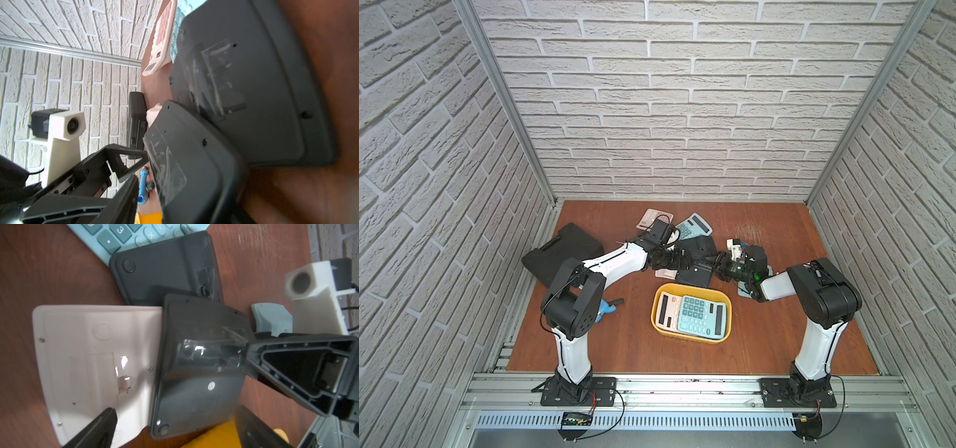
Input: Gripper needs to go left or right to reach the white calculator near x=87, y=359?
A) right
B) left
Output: B
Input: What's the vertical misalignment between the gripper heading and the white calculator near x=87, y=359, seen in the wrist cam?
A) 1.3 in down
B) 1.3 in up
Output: B
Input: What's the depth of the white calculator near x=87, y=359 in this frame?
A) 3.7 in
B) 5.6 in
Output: A
